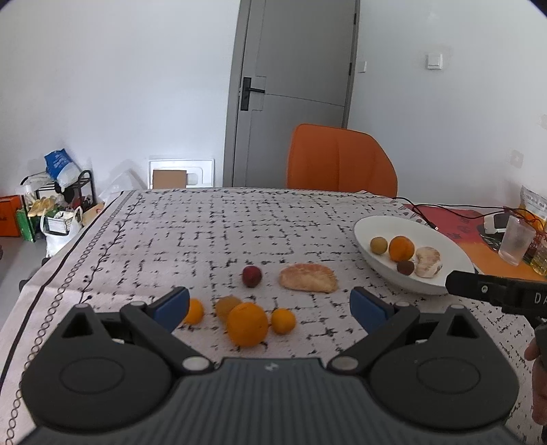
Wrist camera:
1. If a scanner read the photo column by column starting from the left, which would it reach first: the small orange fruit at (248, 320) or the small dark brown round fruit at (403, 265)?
the small orange fruit
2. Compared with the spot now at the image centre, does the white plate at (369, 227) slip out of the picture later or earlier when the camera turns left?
earlier
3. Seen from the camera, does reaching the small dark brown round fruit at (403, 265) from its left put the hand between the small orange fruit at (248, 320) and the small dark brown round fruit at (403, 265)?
yes
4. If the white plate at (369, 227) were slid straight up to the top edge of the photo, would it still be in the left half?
no
